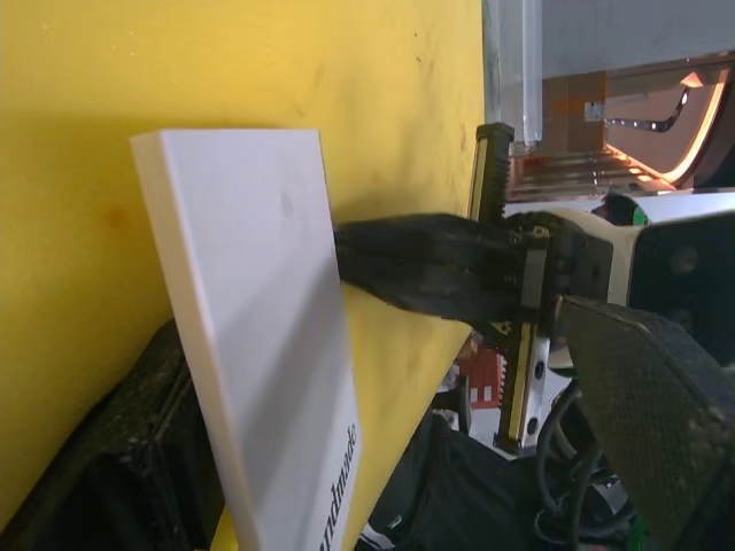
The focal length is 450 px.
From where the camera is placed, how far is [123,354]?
66mm

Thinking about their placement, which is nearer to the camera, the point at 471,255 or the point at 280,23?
the point at 280,23

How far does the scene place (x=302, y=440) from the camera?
0.077 meters

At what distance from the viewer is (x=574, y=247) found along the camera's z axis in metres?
0.145

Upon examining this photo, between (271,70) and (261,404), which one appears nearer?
(261,404)

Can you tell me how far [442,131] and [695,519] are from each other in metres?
0.210

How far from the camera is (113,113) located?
0.062 meters

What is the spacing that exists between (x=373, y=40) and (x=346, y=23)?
2.2 centimetres

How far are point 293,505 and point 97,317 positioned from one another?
0.135 feet

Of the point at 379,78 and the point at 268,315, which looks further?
the point at 379,78

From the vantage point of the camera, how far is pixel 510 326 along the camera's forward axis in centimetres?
15.6

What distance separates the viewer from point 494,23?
14.77 inches

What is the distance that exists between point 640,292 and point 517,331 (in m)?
0.038

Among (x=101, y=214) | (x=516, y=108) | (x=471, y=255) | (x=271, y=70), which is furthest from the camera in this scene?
(x=516, y=108)

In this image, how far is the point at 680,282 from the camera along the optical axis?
128mm

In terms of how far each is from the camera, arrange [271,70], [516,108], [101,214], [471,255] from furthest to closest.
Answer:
[516,108] > [471,255] > [271,70] > [101,214]

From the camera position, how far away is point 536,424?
0.491 ft

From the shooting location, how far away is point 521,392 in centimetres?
14.8

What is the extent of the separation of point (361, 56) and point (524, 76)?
0.294 meters

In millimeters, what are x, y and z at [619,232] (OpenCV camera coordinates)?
(86, -16, 155)

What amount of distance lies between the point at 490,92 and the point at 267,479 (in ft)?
1.301

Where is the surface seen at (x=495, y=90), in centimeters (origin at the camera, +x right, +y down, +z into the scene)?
(10.9, -16.3, 38.9)

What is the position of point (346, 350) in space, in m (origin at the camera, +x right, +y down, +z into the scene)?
(-0.005, 0.016, 0.105)
